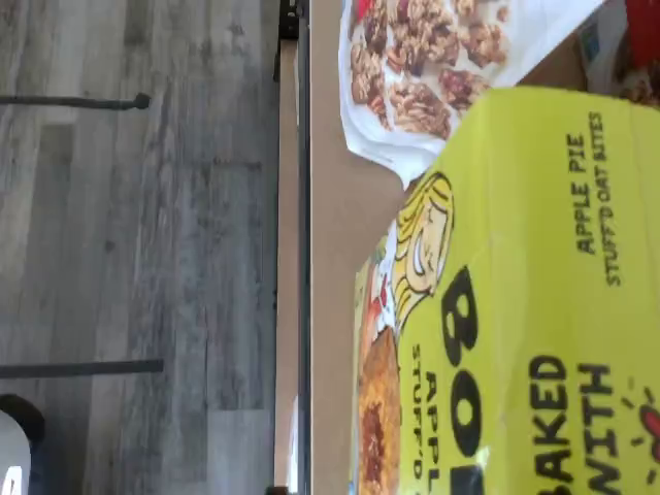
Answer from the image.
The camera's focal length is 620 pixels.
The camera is 270 millimeters above the shelf.
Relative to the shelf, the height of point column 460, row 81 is 86 millimeters.
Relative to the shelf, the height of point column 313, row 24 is 0 millimeters.
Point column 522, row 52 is 114 millimeters above the shelf.
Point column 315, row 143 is 0 millimeters above the shelf.
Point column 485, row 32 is 110 millimeters above the shelf.
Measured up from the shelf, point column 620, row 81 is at 33 millimeters.
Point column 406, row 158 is 20 millimeters above the shelf.
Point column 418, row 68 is 77 millimeters above the shelf.
